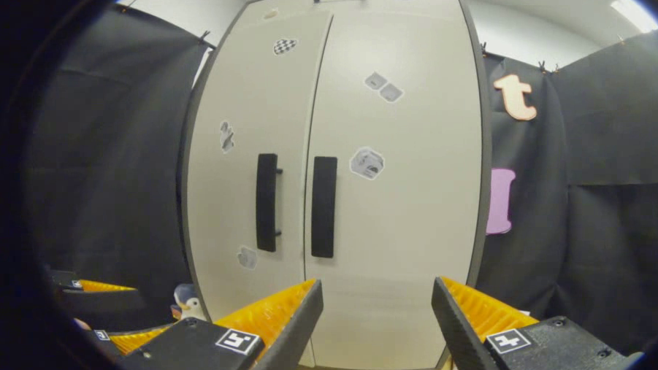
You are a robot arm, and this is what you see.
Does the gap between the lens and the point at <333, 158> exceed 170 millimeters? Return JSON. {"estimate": true}
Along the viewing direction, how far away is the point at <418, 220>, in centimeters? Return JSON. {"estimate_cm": 23.4}
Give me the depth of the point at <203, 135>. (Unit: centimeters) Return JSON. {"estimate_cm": 30.5}
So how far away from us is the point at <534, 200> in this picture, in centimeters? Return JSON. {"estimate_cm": 60.7}
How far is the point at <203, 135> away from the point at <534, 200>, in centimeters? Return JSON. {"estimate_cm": 98.9}
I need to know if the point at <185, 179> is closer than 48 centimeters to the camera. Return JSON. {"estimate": true}
